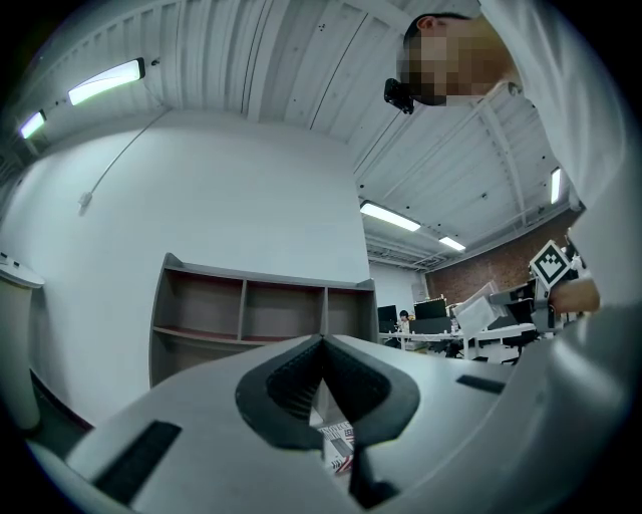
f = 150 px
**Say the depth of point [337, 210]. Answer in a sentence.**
In camera coordinates, point [337, 210] has a depth of 0.98 m.

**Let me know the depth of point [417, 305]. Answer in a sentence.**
Point [417, 305] sits 2.55 m from the camera.

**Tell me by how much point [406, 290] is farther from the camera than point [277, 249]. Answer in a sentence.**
The extra depth of point [406, 290] over point [277, 249] is 4.03 m.

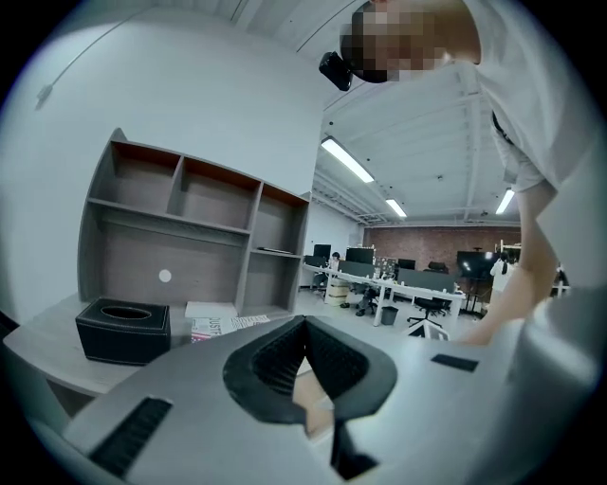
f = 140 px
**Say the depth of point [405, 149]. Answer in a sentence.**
In camera coordinates, point [405, 149] has a depth of 1.84 m.

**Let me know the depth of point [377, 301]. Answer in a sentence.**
Point [377, 301] sits 3.34 m from the camera.

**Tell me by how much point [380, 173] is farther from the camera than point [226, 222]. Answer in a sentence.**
The extra depth of point [380, 173] over point [226, 222] is 2.13 m.

